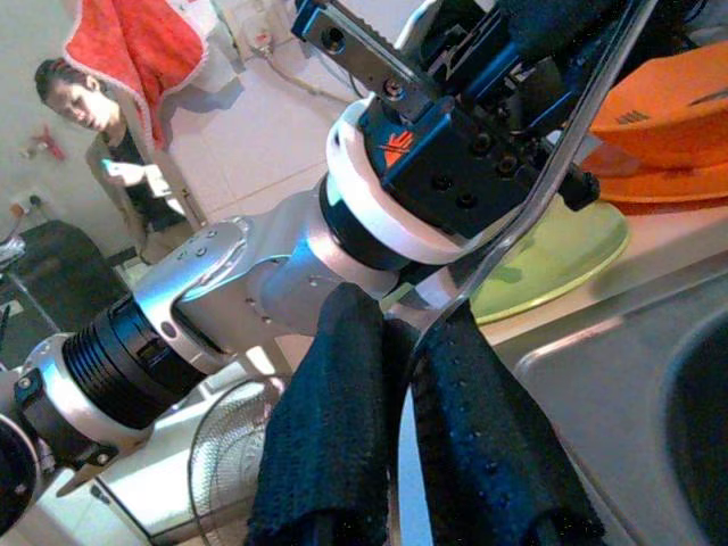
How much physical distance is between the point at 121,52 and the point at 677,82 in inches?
27.15

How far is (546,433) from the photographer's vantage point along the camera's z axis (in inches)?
2.43

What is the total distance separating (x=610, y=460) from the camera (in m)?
0.174

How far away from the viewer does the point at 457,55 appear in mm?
124

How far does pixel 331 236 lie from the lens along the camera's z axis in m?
0.160

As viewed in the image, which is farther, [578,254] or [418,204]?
[578,254]

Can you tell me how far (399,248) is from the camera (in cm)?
14.0

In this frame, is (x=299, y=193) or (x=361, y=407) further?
(x=299, y=193)

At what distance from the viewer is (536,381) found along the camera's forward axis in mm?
223

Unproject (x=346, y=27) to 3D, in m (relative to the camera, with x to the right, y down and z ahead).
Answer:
(-0.005, -0.058, 0.111)

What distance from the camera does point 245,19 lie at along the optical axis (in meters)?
0.704

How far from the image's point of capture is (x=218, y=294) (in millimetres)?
188

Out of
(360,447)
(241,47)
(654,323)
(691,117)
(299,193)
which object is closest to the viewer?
(360,447)

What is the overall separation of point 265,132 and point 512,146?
2.441 ft

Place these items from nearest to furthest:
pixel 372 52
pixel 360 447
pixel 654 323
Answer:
pixel 360 447
pixel 372 52
pixel 654 323

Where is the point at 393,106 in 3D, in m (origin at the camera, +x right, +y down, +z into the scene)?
(0.007, -0.042, 0.122)

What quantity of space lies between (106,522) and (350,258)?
3.769ft

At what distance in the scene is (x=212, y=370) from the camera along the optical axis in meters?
0.207

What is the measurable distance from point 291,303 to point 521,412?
126 mm

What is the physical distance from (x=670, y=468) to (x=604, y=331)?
0.075 meters

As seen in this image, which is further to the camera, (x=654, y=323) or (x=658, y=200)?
(x=658, y=200)

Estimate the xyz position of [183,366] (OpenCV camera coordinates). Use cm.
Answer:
(-8.1, 4.7, 20.2)

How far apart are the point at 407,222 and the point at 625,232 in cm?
21.2
